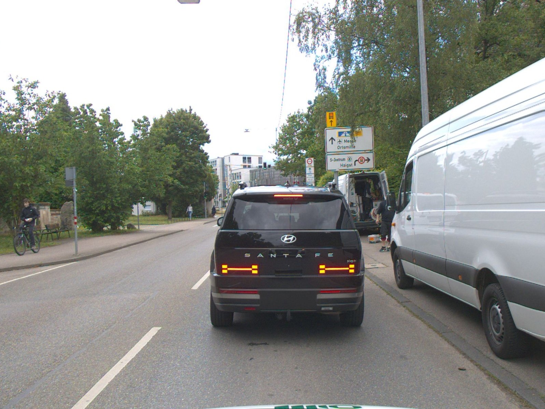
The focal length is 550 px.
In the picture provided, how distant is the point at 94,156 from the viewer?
104 ft

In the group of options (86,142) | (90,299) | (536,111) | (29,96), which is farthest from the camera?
(86,142)

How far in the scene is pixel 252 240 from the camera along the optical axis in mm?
6010

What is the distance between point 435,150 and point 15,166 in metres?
18.3

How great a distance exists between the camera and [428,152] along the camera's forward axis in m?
7.73

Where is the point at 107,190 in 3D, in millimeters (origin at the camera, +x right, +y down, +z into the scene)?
(-9593, -802, 32243)

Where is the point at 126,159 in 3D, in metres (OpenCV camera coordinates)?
(-9.69, -2.82, 36.73)

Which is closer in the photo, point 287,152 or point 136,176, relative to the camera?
point 136,176

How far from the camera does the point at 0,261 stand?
1759 centimetres

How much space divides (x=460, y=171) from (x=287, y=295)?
2.43 metres

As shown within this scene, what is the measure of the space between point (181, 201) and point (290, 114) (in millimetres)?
19368

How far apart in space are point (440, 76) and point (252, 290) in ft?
49.5

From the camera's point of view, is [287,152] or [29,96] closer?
[29,96]

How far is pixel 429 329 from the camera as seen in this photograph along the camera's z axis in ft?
22.0

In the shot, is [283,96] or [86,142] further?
[86,142]

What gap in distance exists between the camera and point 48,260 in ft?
58.6

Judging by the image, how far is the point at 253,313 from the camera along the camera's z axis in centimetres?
726

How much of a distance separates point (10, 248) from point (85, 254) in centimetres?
472

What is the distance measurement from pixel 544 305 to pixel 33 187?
21.6 metres

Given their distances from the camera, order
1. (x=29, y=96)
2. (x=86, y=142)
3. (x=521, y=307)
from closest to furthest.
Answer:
(x=521, y=307) < (x=29, y=96) < (x=86, y=142)

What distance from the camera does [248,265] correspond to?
19.7 feet

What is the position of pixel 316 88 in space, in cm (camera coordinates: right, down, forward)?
(190, -477, 2357)

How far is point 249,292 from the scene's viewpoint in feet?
19.7
